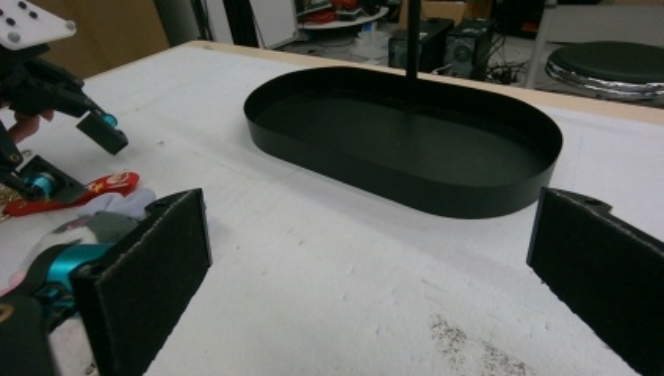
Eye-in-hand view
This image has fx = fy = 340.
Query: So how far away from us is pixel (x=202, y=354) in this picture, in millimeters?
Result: 177
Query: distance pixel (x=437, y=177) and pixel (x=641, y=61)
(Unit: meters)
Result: 0.971
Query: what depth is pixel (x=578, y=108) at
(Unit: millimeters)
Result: 345
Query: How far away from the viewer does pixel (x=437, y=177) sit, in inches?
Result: 10.8
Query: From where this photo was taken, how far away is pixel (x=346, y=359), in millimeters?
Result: 169
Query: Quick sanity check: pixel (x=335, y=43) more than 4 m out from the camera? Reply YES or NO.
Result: NO
